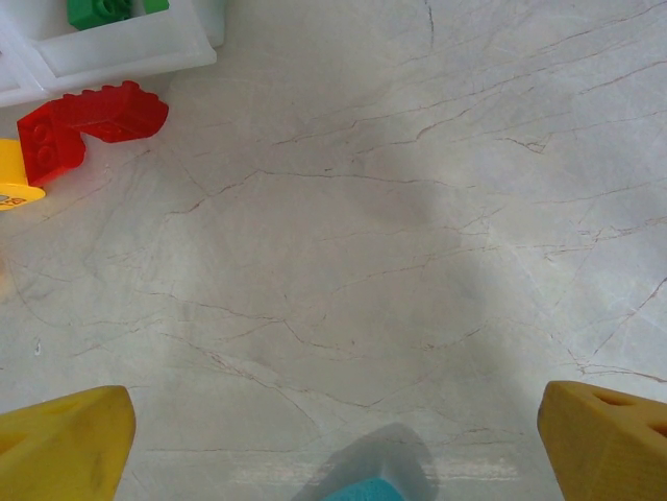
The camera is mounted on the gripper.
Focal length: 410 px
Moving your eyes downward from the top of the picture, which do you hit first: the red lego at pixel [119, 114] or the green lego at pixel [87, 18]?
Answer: the green lego
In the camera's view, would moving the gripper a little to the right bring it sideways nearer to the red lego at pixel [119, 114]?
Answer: no
